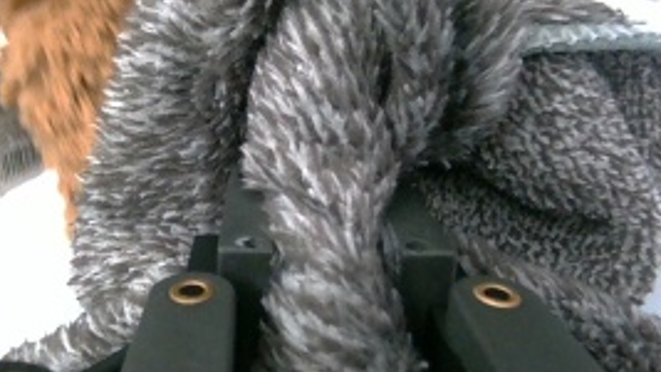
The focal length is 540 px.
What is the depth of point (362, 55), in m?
0.082
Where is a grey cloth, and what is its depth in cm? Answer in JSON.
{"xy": [350, 55], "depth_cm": 8.2}
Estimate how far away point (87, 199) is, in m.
0.108
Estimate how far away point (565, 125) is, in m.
0.089
